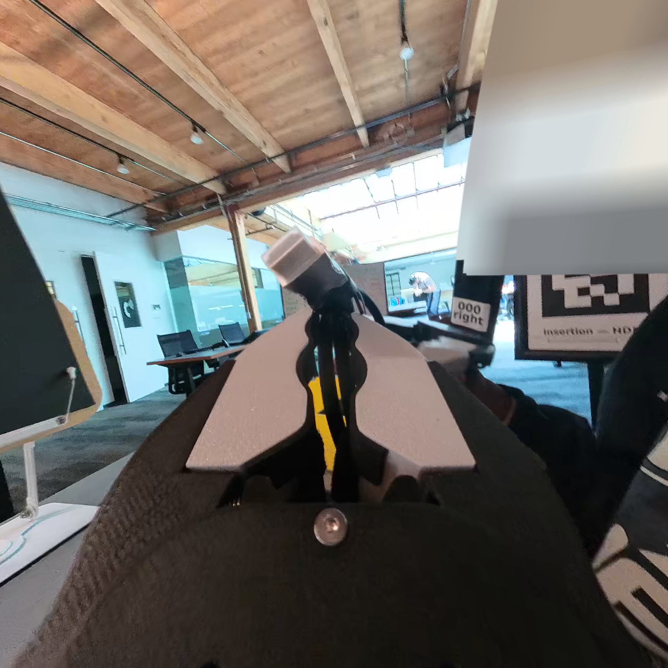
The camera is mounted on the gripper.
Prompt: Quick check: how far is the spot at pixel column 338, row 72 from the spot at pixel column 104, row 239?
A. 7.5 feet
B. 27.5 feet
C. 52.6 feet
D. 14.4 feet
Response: D

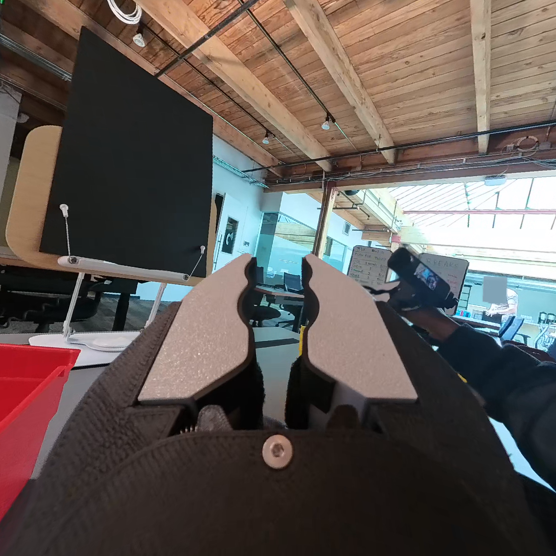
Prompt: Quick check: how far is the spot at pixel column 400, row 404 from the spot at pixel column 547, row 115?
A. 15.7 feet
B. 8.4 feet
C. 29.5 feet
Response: A

